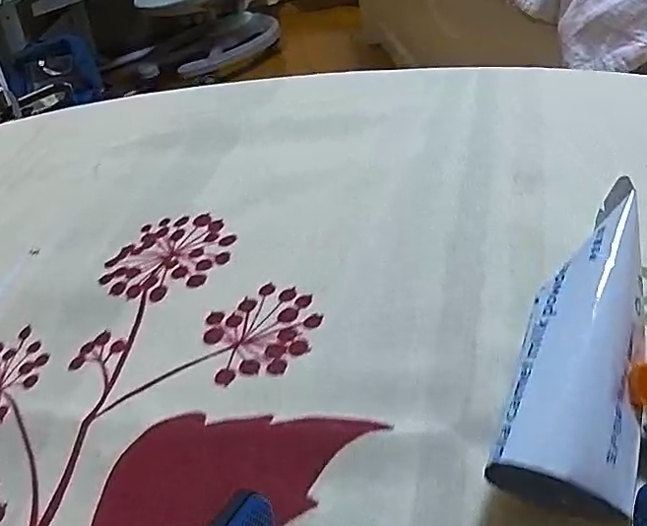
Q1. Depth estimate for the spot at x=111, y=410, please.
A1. Approx. 7.0 inches

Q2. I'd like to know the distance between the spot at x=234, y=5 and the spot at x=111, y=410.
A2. Approx. 96.5 inches

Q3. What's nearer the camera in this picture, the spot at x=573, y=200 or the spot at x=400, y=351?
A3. The spot at x=400, y=351

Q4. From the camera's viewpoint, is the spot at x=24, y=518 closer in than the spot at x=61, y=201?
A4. Yes

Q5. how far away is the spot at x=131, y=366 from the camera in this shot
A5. Approx. 7.5 inches

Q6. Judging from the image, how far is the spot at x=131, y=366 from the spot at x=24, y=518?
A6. Approx. 2.4 inches

